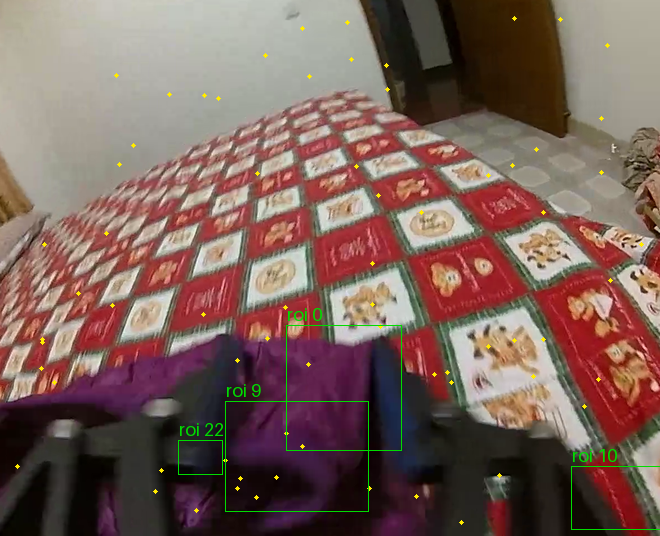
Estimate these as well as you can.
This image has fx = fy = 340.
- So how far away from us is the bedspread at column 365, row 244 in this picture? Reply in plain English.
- 1.3 feet.
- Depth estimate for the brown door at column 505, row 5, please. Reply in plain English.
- Around 4.6 feet.
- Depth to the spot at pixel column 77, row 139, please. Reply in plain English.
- Roughly 5.5 feet from the viewpoint.
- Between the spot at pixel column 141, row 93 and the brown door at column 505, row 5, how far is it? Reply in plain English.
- Just about 7.7 feet.
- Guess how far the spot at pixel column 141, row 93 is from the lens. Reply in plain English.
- Estimated at 5.5 feet.
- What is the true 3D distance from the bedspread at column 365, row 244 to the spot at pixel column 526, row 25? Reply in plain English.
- About 6.7 feet apart.
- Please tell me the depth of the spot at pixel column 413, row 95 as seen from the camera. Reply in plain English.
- About 10.1 feet.
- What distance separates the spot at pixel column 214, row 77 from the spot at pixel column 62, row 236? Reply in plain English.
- Close to 4.4 feet.
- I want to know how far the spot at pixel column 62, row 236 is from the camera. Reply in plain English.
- It's 3.2 feet away.
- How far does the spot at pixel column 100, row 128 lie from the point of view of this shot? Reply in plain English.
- Roughly 5.6 feet from the viewpoint.
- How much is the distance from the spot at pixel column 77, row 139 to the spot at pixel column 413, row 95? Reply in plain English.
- My estimate is 9.9 feet.
